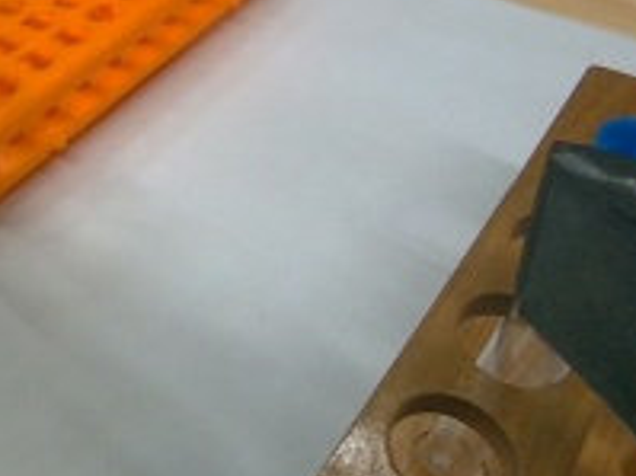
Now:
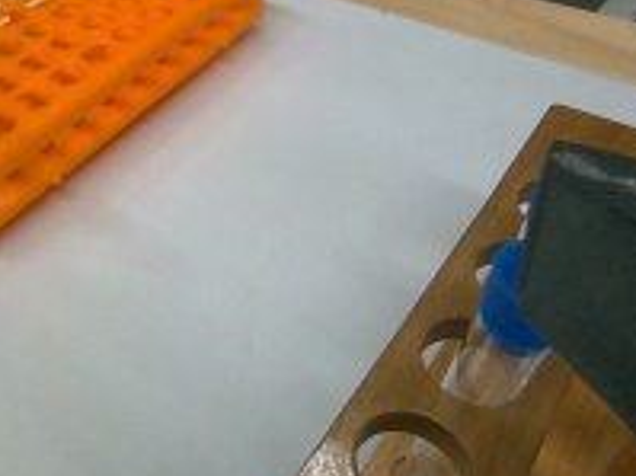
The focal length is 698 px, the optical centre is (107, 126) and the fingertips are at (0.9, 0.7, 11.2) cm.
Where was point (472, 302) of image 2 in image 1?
[512, 276]
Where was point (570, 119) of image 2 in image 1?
[609, 82]
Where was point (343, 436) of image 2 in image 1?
[376, 419]
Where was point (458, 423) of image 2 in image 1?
[498, 405]
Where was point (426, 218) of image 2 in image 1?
[451, 187]
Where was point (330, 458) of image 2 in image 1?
[363, 443]
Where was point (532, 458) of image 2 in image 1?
[579, 444]
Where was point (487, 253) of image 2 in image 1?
[523, 225]
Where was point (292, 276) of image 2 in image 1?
[308, 245]
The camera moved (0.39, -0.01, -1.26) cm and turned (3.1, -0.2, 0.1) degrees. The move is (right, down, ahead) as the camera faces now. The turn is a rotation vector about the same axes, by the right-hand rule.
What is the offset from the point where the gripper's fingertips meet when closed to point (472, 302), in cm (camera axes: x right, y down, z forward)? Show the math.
In image 1: (512, 276)
Lens distortion: small
With the camera's turn undone = (512, 276) rotated by (-3.1, 0.2, -0.1) degrees = (521, 316)
Disparity in x = 521 - 472 = 49 px
Pixels from centre = 521 - 107 = 414 px
Depth = (focal length * move right - pixels from centre * move ahead) / disparity = (698 * 0.39 - 414 * (-1.26)) / 49 = (272.22 - (-521.64)) / 49 = 793.86 / 49 = 16.2 cm
Right of the camera = (x - centre x) * depth / focal length = (472 - 107) * 16.2 / 698 = 8.5 cm
Down from the camera = (y - centre y) * depth / focal length = (302 - 126) * 16.2 / 698 = 4.1 cm
From the fingertips = (right, down, depth) - fingertips = (8.5, 4.1, 16.2) - (0.9, 0.7, 11.2) = (7.6, 3.4, 5.0) cm
Between the fingers? no
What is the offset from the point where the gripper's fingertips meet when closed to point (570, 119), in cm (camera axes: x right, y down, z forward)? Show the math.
In image 1: (609, 82)
Lens distortion: small
With the camera's turn undone = (609, 82) rotated by (-3.1, 0.2, -0.1) degrees = (612, 119)
Disparity in x = 612 - 570 = 42 px
Pixels from centre = 612 - 107 = 505 px
Depth = (focal length * move right - pixels from centre * move ahead) / disparity = (698 * 0.39 - 505 * (-1.26)) / 42 = (272.22 - (-636.3)) / 42 = 908.52 / 42 = 21.6 cm
Right of the camera: about 14.5 cm
Down from the camera: about -0.2 cm
From the fingertips = (right, down, depth) - fingertips = (14.5, -0.2, 21.6) - (0.9, 0.7, 11.2) = (13.6, -0.9, 10.4) cm
Between the fingers? no
